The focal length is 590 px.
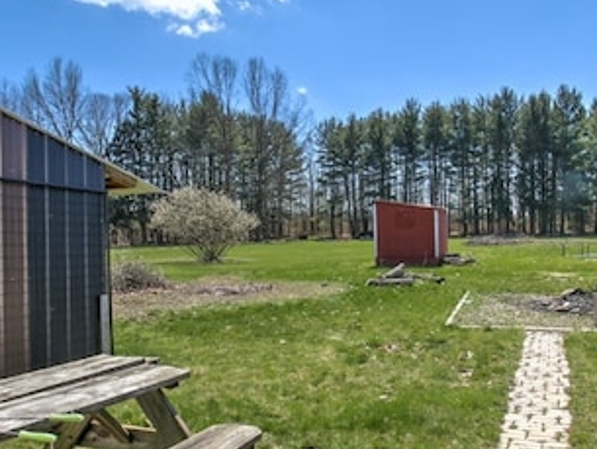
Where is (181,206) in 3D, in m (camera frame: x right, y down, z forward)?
(-4.28, -0.60, 22.58)

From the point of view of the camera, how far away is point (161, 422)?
12.3 ft

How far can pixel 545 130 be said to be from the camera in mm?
54047

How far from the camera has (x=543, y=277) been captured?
16337 mm

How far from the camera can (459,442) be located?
416 centimetres

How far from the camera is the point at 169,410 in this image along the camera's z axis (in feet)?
12.2

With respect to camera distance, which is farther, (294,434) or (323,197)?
(323,197)

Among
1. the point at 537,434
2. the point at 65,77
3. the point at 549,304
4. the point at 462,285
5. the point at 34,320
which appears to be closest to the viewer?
the point at 537,434

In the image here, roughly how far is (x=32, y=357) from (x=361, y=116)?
55.9 m

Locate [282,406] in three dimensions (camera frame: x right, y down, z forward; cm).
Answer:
(-12, 161, 514)

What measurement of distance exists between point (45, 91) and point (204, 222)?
35060mm

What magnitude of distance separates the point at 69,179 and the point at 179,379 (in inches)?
166

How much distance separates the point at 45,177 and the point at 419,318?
5.96 meters

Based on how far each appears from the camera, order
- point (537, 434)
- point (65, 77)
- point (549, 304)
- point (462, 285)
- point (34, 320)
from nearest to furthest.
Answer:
1. point (537, 434)
2. point (34, 320)
3. point (549, 304)
4. point (462, 285)
5. point (65, 77)

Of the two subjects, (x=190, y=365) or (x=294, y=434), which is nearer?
(x=294, y=434)

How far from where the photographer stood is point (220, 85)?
52619mm

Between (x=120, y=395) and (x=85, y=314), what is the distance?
4.32 metres

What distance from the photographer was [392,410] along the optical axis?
484 cm

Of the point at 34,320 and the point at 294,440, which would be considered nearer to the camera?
the point at 294,440

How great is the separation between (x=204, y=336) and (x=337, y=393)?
12.2ft

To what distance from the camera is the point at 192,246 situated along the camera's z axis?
2482 centimetres

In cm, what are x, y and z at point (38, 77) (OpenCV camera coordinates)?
(-2106, -1190, 5159)

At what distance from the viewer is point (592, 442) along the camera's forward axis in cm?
404
